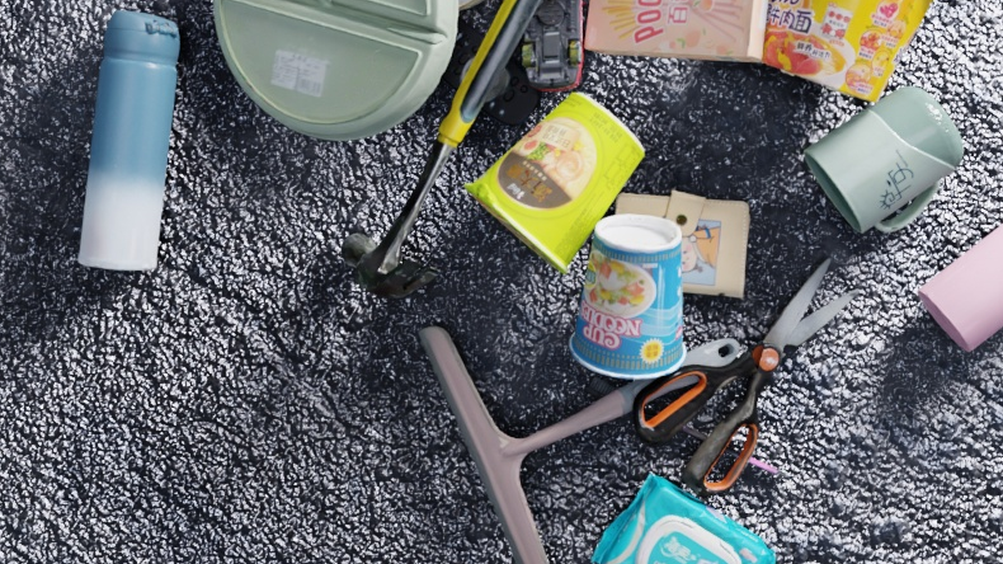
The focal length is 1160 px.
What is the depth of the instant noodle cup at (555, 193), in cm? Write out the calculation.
Edges: (617, 117), (513, 233)
Physical size across the view ≈ 12.9 cm
Size in pixels = √((617 - 513)² + (233 - 117)²) = 156 px
Distance from the camera = focal length · physical size / size in pixels = 1160 · 12.9 / 156 = 95.9 cm
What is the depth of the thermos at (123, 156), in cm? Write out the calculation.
Edges: (146, 13), (116, 270)
Physical size across the view ≈ 22.2 cm
Size in pixels = √((146 - 116)² + (270 - 13)²) = 259 px
Distance from the camera = focal length · physical size / size in pixels = 1160 · 22.2 / 259 = 99.4 cm
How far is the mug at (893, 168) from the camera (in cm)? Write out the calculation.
Edges: (832, 203), (952, 121)
Physical size across the view ≈ 12.0 cm
Size in pixels = √((952 - 832)² + (203 - 121)²) = 145 px
Distance from the camera = focal length · physical size / size in pixels = 1160 · 12.0 / 145 = 96.0 cm
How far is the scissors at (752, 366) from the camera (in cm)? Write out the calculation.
Edges: (658, 444), (852, 293)
Physical size across the view ≈ 20.5 cm
Size in pixels = √((852 - 658)² + (444 - 293)²) = 246 px
Distance from the camera = focal length · physical size / size in pixels = 1160 · 20.5 / 246 = 96.7 cm
